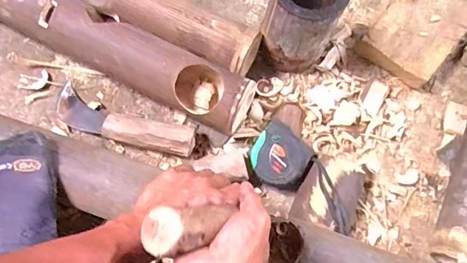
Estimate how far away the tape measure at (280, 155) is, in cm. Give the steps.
Endpoints: (286, 125), (251, 180)
True size ≈ 9.1 cm
Size in pixels = sqrt((286 - 251)^2 + (180 - 125)^2) = 65 px
Focal length ≈ 430 px
Depth = focal length * true size / size in pixels = 430 * 9.1 / 65 = 60.2 cm
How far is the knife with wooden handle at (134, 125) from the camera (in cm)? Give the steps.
Endpoints: (58, 98), (192, 151)
True size ≈ 20.3 cm
Size in pixels = sqrt((192 - 58)^2 + (151 - 98)^2) = 144 px
Depth = focal length * true size / size in pixels = 430 * 20.3 / 144 = 60.6 cm
